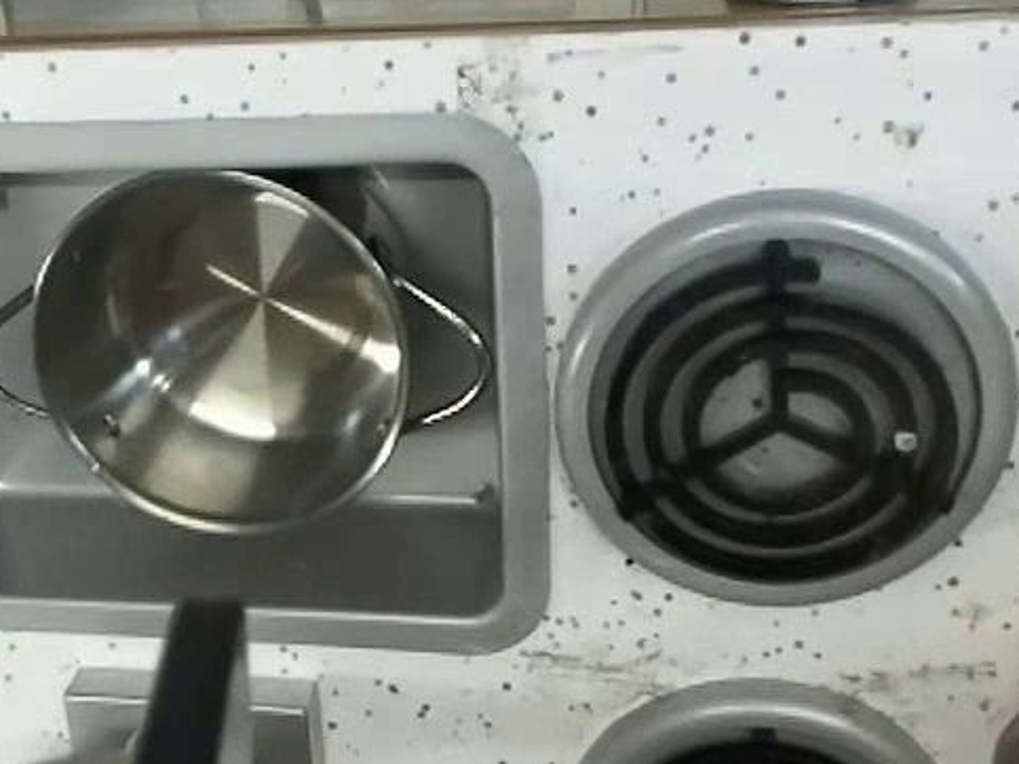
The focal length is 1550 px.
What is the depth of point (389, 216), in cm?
48.4
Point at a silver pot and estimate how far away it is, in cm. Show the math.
Position in the image: (220, 351)
Opposite edges: (34, 351), (406, 351)
Span in the image = 406 - 34 = 372 px
Real span ≈ 13.0 cm
Distance from the camera = focal length · real span / span in the image = 1550 · 13.0 / 372 = 54.2 cm
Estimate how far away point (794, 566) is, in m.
0.491
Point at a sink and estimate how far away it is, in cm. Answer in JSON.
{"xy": [47, 566], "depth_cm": 57.0}
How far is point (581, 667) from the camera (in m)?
0.536
